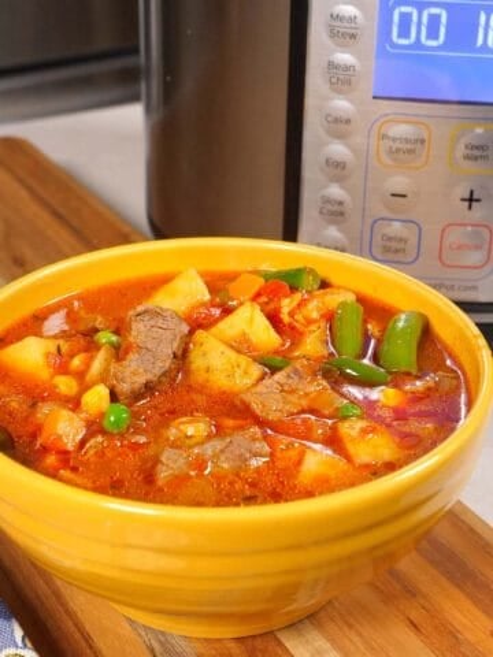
Prompt: Looking at the control button near (395, 241), how wide is it (m)? Digits only.
Response: 0.020

Prompt: How long is the bowl base, measured along its longest visible side (m)? Digits only.
Response: 0.063

Prompt: I want to know how far the bowl base near (218, 623) is from the green bean near (358, 371). (in m) Digits only.
Response: 0.094

